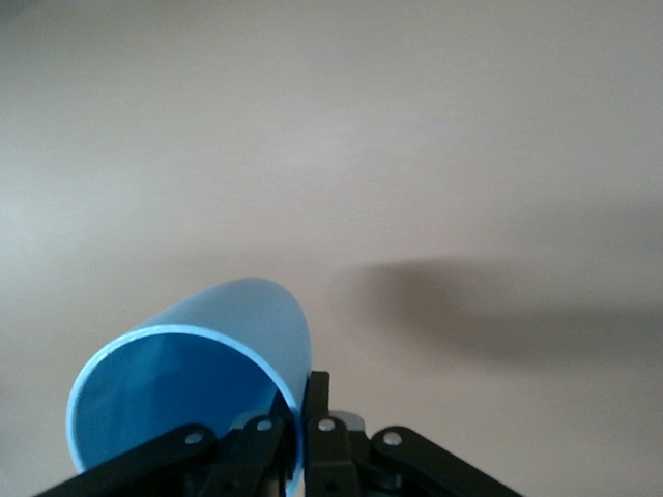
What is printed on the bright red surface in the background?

The background surface isn't red but a plain greyish beige, with no print visible on it.

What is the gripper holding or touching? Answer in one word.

Cup

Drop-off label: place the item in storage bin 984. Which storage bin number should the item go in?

Bin 984

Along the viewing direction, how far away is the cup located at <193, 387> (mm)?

178 mm.

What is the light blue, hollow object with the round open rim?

It is a light blue cup.

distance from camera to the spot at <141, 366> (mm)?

156 mm.

